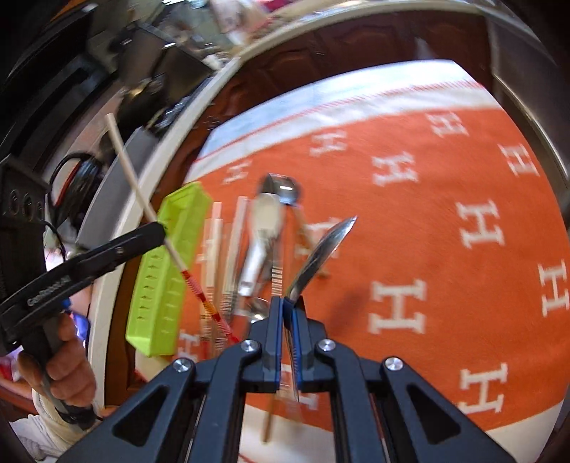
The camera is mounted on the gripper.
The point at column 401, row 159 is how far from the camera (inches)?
8.3 inches
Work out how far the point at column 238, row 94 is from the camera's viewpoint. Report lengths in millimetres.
718 millimetres
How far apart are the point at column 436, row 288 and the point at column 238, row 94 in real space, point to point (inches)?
36.3 inches
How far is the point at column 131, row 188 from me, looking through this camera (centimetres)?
44.3 centimetres
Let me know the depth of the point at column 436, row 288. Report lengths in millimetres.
148 millimetres
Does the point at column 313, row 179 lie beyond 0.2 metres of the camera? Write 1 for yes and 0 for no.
1
